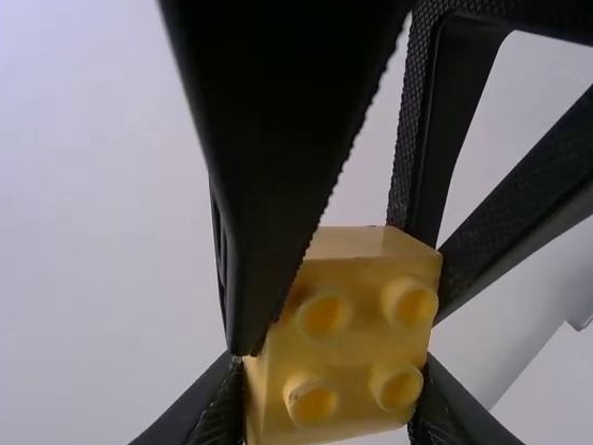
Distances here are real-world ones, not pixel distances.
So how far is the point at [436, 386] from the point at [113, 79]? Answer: The distance is about 45.4 centimeters.
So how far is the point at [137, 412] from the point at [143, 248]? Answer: The distance is about 21.4 centimeters.
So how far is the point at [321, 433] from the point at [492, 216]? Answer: The distance is about 4.8 centimeters.
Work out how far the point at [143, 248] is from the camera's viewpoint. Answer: Depth: 47.6 centimeters.
